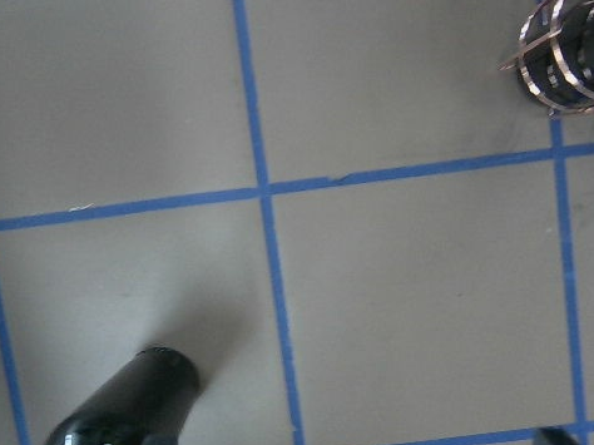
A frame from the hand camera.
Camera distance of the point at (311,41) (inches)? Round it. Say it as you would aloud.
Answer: Eighteen inches.
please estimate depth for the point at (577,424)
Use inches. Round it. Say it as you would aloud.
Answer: Nineteen inches.
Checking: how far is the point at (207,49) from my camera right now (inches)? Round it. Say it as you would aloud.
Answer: Nineteen inches.
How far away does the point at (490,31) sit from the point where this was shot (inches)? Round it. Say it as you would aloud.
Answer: Eighteen inches.
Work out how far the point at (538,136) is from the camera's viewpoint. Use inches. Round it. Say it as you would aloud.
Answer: Eighteen inches.
